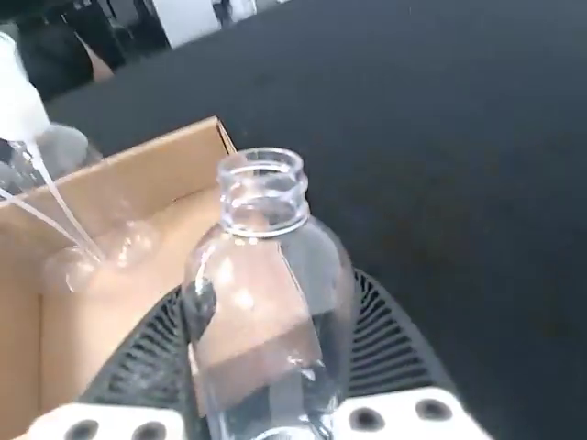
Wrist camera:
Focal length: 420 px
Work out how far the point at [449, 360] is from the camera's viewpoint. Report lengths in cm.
around 19.6 centimetres
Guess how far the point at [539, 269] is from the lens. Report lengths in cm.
around 21.2 centimetres
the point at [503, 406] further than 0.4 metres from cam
no
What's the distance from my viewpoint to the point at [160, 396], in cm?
around 8.4 centimetres
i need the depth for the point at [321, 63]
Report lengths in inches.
around 13.3 inches
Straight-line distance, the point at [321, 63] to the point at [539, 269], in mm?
around 221 millimetres
